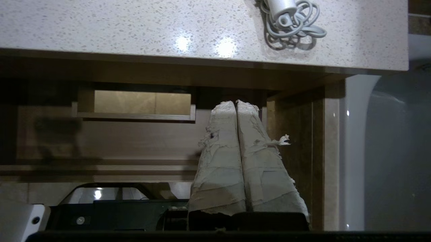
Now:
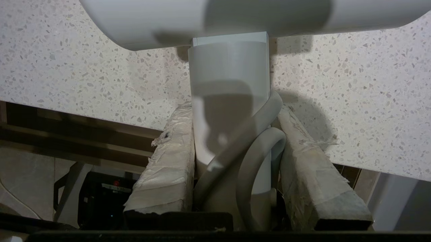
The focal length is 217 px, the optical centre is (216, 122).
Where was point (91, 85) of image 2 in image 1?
[121, 31]
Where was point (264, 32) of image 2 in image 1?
out of view
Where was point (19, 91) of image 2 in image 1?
[68, 41]
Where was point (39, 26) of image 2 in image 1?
out of view
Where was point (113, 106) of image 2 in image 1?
[138, 43]
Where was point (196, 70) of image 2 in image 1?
out of view
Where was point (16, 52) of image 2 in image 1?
[67, 15]
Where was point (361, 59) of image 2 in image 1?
out of view
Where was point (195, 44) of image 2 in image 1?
out of view
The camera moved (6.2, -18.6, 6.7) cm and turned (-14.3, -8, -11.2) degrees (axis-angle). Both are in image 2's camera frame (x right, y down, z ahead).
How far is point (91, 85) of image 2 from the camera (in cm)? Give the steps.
Same point in image 1: (121, 31)
Lens distortion: small
Without the rotation = (121, 31) rotated by (14.3, 8, 11.2) degrees = (170, -52)
Disparity in y = -52 - 85 = -137 px
Pixels from centre = -52 - 122 = -174 px
Depth = (focal length * move down - pixels from centre * move ahead) / disparity = (217 * (-18.6) - (-174) * 6.7) / (-137) = (-4036.2 - (-1165.8)) / (-137) = -2870.4 / (-137) = 21.0 cm
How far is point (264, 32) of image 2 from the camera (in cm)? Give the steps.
Same point in image 1: out of view, so can't triangulate
Depth: about 9.5 cm
